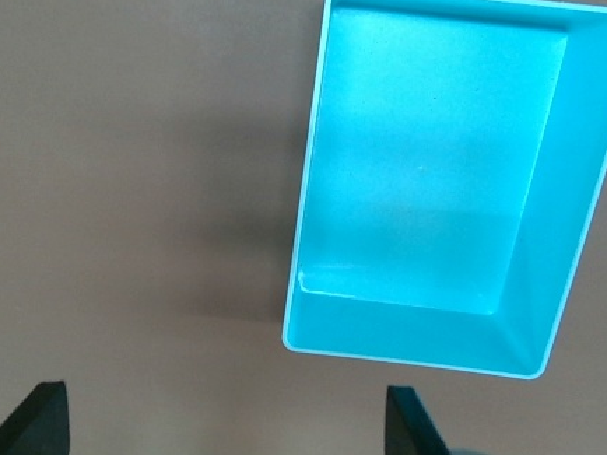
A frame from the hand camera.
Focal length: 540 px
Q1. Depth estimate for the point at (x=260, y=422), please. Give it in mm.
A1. about 653 millimetres

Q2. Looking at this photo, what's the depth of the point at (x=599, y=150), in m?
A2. about 0.451 metres

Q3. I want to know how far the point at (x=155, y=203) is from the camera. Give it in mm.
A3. about 558 millimetres

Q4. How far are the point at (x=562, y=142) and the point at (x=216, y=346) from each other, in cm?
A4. about 41.3 centimetres

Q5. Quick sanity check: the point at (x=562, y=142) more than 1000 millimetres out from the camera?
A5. no

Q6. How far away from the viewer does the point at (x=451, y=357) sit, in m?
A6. about 0.523 metres

